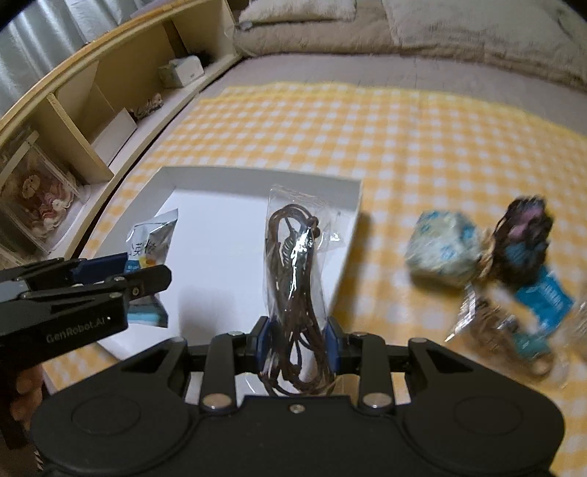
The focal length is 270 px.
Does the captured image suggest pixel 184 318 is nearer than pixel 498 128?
Yes

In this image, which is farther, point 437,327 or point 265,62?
point 265,62

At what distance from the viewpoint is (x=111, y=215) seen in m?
0.423

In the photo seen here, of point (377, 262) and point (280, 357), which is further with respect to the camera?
point (377, 262)

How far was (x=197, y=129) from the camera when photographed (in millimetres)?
524

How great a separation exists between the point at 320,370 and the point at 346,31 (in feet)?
2.896

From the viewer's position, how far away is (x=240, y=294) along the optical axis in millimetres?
292

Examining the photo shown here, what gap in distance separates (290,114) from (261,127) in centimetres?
6.4

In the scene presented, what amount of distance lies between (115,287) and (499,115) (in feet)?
2.037

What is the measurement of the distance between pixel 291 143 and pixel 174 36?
2.787 feet

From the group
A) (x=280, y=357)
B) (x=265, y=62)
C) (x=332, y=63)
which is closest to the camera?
(x=280, y=357)

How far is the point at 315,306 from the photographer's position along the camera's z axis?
0.436 feet

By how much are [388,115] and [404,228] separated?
0.261 m

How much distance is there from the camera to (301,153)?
416 millimetres

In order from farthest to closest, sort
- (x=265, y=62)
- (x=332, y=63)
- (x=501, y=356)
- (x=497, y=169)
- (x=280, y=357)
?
(x=265, y=62) > (x=332, y=63) > (x=497, y=169) > (x=501, y=356) > (x=280, y=357)

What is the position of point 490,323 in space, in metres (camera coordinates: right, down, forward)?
(0.173, 0.063, 0.200)

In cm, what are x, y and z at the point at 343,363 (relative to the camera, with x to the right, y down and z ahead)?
(1.5, 3.9, 9.1)

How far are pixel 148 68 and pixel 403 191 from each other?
3.019 ft

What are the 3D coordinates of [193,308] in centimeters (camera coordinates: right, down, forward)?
(-12.4, 6.2, 29.2)

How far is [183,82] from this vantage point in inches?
26.19

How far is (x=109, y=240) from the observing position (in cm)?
31.7

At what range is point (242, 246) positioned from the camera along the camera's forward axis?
1.075 ft

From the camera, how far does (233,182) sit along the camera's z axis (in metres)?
0.362
